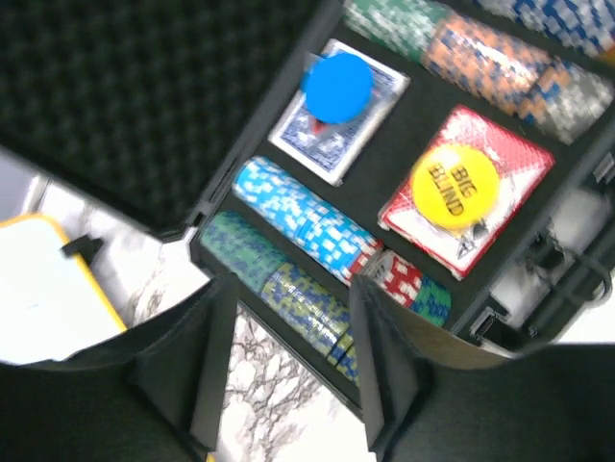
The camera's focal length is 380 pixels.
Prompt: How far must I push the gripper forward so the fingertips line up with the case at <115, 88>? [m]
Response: 0.201

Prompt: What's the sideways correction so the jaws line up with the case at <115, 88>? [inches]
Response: 5.9 to the left

